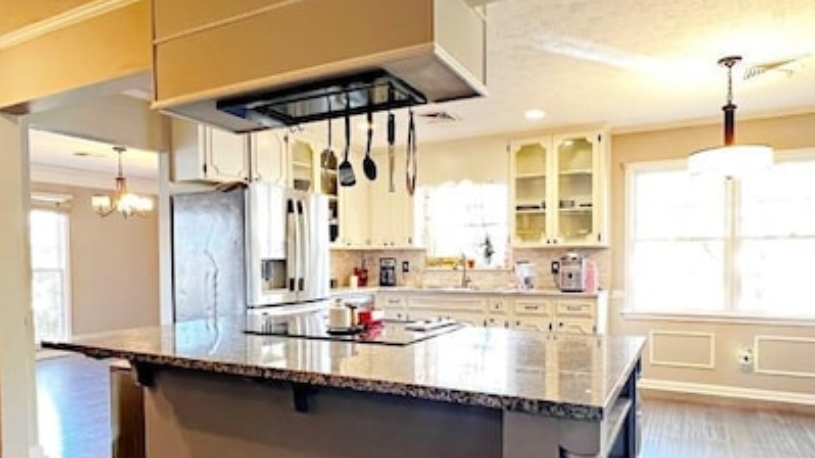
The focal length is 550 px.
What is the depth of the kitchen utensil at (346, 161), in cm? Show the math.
Opposite edges: (344, 116), (348, 187)
Physical size ≈ 30.2 cm
Size in pixels = √((348 − 344)² + (187 − 116)²) = 71 px
Depth = focal length × physical size / size in pixels = 550 × 30.2 / 71 = 233.9 cm
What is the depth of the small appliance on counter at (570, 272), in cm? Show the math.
Opposite edges: (570, 252), (570, 292)
Physical size ≈ 36.8 cm
Size in pixels = 292 − 252 = 40 px
Depth = focal length × physical size / size in pixels = 550 × 36.8 / 40 = 506.0 cm
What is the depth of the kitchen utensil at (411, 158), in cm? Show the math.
Opposite edges: (413, 111), (410, 195)
Physical size ≈ 33.8 cm
Size in pixels = √((413 − 410)² + (195 − 111)²) = 84 px
Depth = focal length × physical size / size in pixels = 550 × 33.8 / 84 = 221.3 cm
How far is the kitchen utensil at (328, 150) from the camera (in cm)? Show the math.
Opposite edges: (328, 120), (330, 171)
Physical size ≈ 21.6 cm
Size in pixels = √((330 − 328)² + (171 − 120)²) = 51 px
Depth = focal length × physical size / size in pixels = 550 × 21.6 / 51 = 232.9 cm
